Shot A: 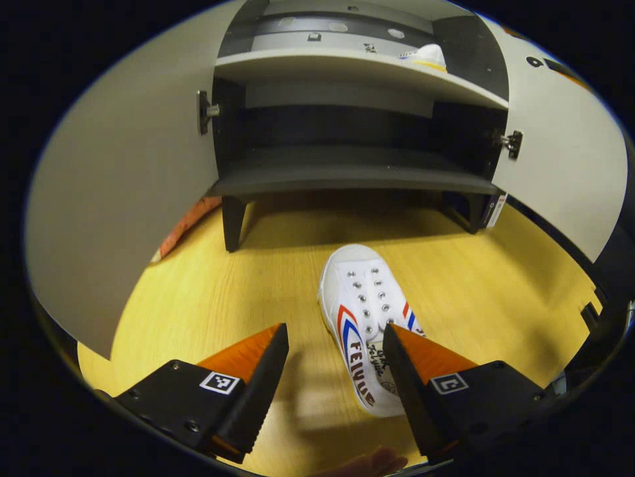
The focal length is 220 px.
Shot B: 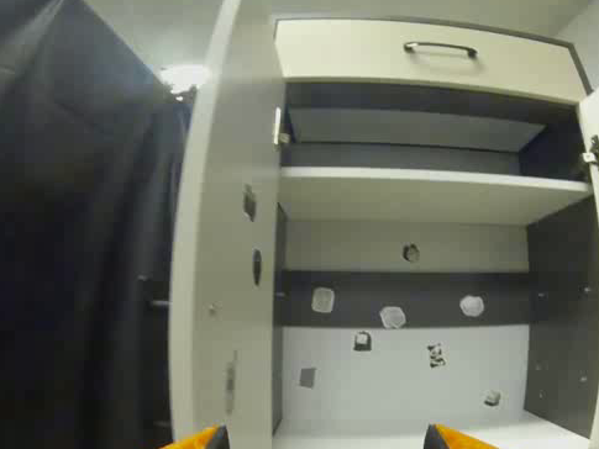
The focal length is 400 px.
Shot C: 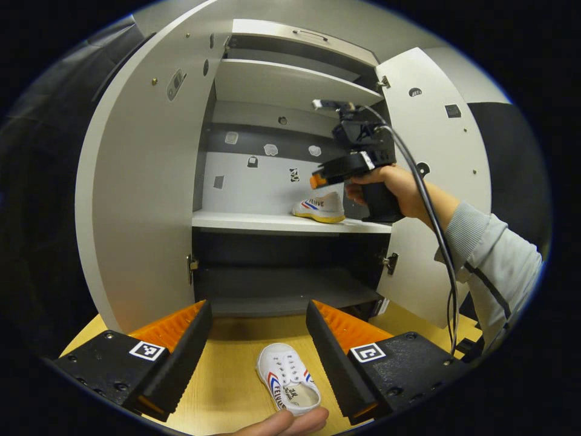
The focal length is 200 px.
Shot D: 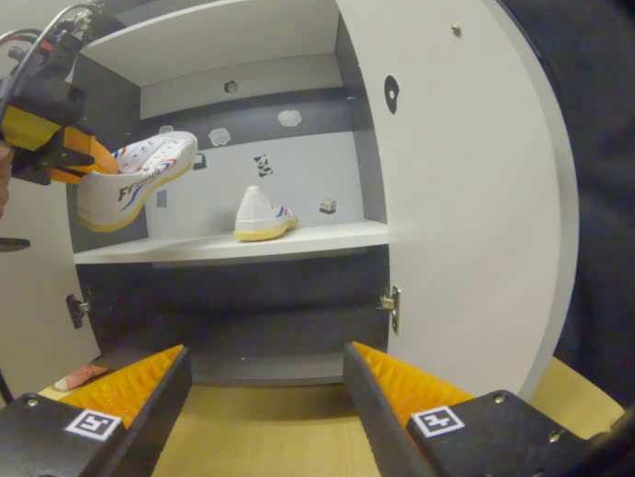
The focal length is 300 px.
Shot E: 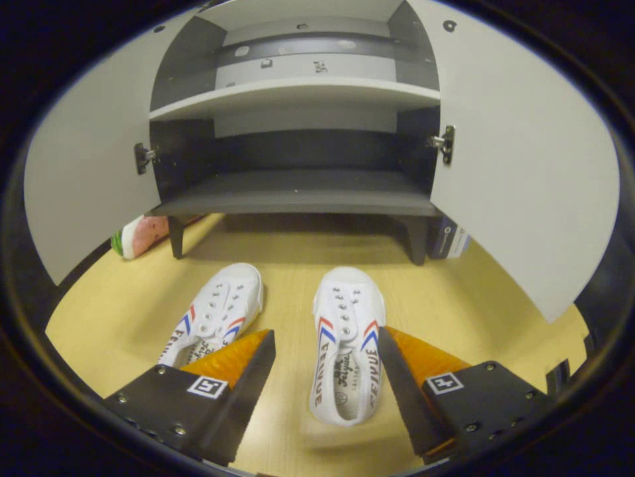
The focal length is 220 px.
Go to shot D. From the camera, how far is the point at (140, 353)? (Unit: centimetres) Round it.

38

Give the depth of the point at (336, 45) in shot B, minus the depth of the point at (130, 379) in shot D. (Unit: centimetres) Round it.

46

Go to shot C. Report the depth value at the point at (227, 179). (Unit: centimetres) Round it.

55

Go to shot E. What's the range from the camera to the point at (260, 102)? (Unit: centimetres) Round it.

29

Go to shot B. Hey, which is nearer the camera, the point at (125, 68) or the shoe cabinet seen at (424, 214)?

shoe cabinet seen at (424, 214)

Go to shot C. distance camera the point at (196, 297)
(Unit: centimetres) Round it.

33

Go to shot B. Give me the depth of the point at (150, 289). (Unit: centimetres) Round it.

97

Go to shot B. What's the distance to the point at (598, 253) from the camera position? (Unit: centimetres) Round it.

44

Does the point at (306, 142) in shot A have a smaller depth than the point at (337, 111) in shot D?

yes

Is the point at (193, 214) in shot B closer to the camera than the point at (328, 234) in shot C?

yes

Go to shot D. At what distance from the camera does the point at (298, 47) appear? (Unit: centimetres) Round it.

51

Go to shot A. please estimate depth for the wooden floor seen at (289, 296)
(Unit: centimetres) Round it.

24

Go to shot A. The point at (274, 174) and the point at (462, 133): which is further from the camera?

point at (462, 133)

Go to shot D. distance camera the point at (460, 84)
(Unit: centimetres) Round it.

13

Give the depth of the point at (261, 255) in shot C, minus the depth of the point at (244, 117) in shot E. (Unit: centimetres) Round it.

15

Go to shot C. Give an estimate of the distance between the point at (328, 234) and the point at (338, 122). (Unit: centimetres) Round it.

47

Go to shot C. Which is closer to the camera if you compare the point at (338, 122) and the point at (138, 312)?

point at (138, 312)

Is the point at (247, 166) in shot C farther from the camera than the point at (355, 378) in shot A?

yes

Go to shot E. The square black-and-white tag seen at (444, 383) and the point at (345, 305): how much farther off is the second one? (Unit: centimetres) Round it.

16

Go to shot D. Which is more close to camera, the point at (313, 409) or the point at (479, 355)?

point at (479, 355)

